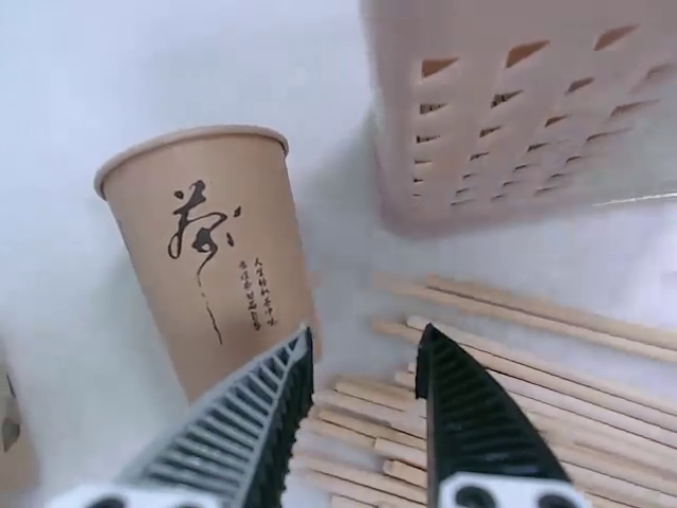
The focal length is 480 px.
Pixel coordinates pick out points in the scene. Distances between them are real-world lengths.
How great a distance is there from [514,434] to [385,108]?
0.238 feet

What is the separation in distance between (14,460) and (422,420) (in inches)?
6.36

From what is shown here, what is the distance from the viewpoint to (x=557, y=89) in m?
0.103

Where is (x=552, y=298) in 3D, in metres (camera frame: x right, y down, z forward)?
(0.091, 0.018, 0.200)

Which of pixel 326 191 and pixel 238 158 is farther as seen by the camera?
pixel 326 191

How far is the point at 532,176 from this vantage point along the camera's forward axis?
0.527 feet

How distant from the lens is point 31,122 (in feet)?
0.810

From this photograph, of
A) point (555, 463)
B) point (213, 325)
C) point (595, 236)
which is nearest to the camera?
point (555, 463)

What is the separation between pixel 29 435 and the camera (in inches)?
8.52

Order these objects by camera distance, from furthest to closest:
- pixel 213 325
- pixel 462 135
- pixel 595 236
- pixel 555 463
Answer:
pixel 595 236 > pixel 213 325 > pixel 462 135 > pixel 555 463

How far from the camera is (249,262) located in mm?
155

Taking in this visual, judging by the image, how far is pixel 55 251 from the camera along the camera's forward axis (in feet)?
0.762

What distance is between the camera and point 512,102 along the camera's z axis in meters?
0.106

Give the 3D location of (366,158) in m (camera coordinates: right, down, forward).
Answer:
(0.014, -0.045, 0.221)

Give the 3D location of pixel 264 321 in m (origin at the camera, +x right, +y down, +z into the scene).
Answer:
(-0.023, 0.022, 0.156)

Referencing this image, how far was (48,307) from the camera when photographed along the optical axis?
0.227m

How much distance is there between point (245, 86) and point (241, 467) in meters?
0.194

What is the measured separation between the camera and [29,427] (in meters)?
0.218

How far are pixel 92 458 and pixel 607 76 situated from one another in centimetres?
23.6

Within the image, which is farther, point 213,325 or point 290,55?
point 290,55

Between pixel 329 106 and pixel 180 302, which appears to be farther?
pixel 329 106

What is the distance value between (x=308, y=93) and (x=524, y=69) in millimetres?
152

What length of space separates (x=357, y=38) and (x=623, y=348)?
0.595ft
